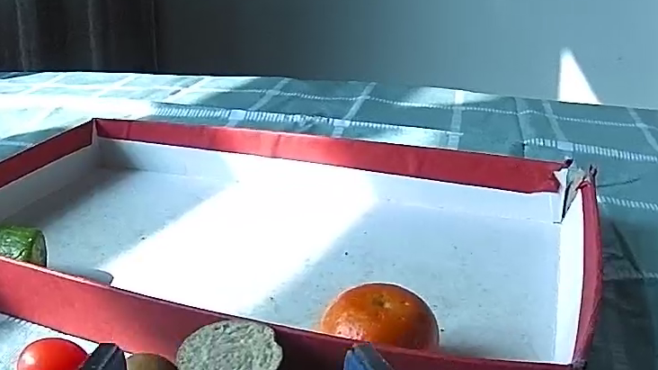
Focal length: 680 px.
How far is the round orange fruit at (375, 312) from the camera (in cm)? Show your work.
Real size ≈ 3.9 cm
Opposite edges: (327, 307), (436, 320)
Size in the image = sqrt((436 - 327)^2 + (320 - 307)^2) = 110 px
Depth = focal length * real size / size in the image = 680 * 3.9 / 110 = 24.1 cm
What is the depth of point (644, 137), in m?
0.510
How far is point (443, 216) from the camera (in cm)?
36.4
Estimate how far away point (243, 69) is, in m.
1.380
